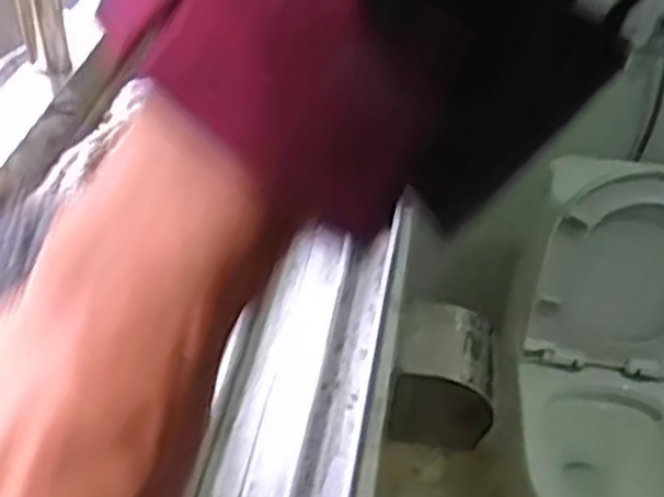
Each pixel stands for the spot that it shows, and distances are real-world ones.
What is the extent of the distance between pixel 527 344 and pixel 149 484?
66.19 inches

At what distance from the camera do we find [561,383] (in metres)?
1.827

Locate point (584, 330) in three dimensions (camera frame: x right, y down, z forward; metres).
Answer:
(0.520, 0.169, 1.781)

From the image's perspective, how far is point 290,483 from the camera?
0.287m

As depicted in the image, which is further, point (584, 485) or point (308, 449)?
point (584, 485)

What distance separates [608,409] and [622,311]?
0.699ft

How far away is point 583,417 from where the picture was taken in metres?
1.838

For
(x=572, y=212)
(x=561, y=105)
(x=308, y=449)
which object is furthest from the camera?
(x=572, y=212)

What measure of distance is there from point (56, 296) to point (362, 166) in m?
0.077

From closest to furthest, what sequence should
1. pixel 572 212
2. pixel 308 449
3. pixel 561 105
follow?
pixel 561 105, pixel 308 449, pixel 572 212

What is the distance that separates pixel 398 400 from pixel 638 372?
0.936 m

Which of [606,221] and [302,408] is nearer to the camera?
[302,408]

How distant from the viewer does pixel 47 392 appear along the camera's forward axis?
0.191 metres

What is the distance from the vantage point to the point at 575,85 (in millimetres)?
240

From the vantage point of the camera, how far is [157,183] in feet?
0.625

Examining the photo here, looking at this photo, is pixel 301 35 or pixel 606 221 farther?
pixel 606 221

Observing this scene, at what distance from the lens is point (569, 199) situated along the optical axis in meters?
1.687

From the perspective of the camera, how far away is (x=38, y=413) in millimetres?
190

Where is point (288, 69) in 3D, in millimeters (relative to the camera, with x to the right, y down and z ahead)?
(-9, -37, 184)

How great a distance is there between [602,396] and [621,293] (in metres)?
0.222

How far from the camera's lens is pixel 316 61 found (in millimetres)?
182

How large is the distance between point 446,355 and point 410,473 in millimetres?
1198

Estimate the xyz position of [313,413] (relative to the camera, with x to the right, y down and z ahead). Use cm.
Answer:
(-0.7, 6.0, 31.0)
